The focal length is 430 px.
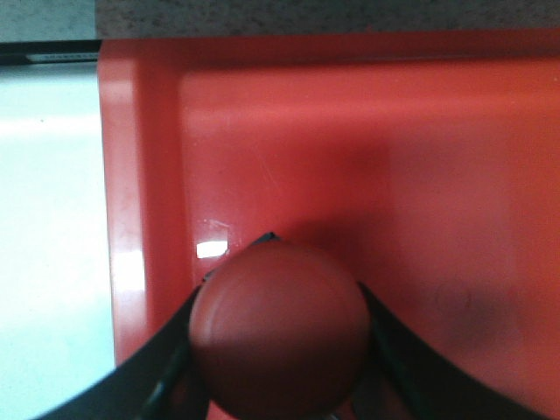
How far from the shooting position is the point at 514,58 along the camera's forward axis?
0.191 m

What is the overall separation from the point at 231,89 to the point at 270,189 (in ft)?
0.149

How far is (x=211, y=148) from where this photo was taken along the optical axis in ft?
0.596

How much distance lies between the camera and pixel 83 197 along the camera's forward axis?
0.179m

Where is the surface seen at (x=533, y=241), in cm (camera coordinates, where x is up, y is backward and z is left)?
(-1.8, -19.4, -11.4)

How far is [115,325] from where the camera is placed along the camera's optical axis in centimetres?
14.7

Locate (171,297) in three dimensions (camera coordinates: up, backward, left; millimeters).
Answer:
(-36, -161, 40)

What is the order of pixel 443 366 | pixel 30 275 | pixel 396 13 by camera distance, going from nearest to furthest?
pixel 443 366, pixel 396 13, pixel 30 275

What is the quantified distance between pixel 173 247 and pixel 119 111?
0.175 feet

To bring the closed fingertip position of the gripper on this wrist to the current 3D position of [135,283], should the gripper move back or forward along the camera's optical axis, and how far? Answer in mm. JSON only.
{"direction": "forward", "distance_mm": 31}

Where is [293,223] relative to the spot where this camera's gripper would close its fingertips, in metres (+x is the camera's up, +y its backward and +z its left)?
(0.022, -0.067, -0.004)

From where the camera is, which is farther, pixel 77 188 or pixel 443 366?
pixel 77 188

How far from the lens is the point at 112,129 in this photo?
0.150 metres

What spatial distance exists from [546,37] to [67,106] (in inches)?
7.53

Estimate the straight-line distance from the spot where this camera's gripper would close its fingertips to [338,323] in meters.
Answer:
0.036

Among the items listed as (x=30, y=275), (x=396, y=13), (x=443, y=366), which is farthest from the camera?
(x=30, y=275)

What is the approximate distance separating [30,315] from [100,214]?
0.048m

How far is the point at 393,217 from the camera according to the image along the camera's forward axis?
0.188m

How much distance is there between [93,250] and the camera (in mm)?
179

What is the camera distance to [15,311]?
0.175 m

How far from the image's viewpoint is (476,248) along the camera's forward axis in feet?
0.627

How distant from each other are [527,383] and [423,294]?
60mm

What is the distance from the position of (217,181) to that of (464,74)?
4.69 inches

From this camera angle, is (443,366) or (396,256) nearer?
(443,366)

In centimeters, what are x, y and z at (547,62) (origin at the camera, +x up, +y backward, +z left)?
(6.2, -19.6, -12.2)

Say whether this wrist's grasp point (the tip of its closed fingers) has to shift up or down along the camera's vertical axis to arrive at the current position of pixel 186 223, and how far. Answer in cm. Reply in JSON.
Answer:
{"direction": "up", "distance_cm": 2.2}

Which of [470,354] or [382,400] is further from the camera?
[470,354]
